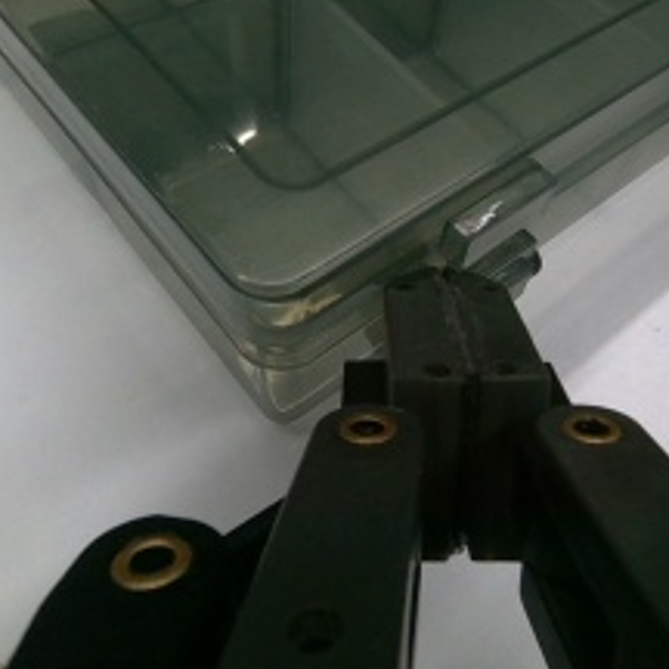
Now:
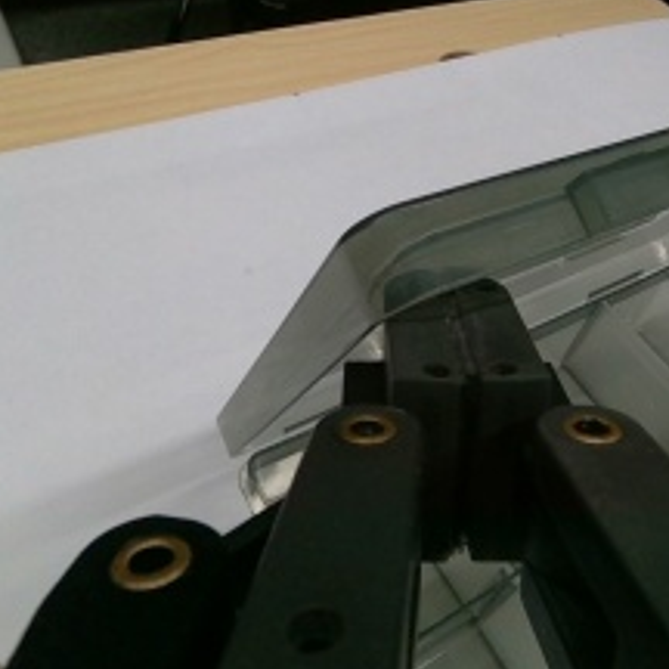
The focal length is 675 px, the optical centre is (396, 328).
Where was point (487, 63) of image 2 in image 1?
out of view
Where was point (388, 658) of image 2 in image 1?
on the gripper
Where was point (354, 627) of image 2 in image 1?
on the gripper
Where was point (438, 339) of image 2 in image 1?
on the gripper
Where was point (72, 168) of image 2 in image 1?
out of view
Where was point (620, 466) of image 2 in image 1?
on the gripper
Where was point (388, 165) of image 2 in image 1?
out of view
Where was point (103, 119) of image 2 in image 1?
out of view
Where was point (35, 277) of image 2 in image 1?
out of view
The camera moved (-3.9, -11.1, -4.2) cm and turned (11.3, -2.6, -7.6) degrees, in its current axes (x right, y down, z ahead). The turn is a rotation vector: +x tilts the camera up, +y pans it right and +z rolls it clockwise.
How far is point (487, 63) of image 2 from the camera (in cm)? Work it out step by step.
In image 1: out of view, so can't triangulate
Depth ≈ 42.5 cm
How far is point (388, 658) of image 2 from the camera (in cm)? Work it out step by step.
In image 1: it moves with the camera, so can't triangulate
Depth ≈ 4.7 cm
